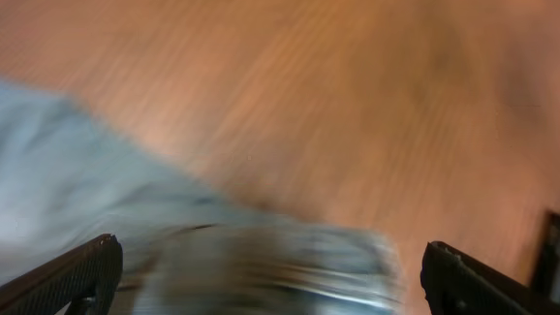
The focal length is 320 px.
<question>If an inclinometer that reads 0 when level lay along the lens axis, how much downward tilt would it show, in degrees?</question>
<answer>74</answer>
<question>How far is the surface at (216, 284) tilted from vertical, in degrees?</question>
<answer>90</answer>
